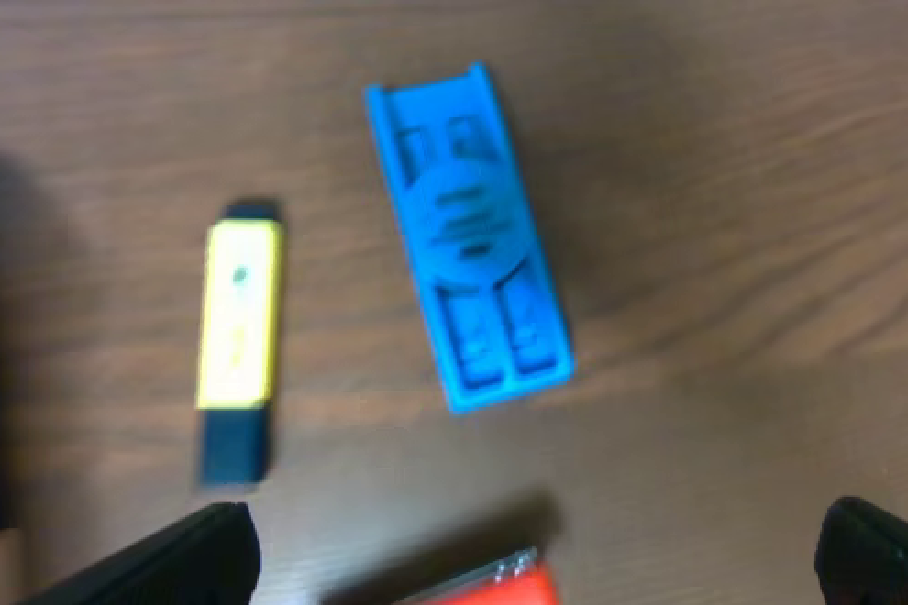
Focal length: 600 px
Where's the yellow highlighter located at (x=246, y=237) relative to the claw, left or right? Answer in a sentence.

For alignment with the yellow highlighter, the direction of travel is left.

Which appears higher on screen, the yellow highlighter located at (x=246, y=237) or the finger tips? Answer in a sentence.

The yellow highlighter located at (x=246, y=237) is higher in the camera image.

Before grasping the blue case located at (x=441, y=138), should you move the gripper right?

no

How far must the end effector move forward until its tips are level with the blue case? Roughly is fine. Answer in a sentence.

Along where the gripper points, the separation between its tips and the blue case is 20 cm.

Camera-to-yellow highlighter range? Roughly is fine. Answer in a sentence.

The range from the camera to the yellow highlighter is 25 cm.

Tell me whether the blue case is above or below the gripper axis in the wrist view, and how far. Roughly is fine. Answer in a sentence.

In the wrist camera image, the vertical offset of the blue case from the gripper's pointing line is 4 cm up.

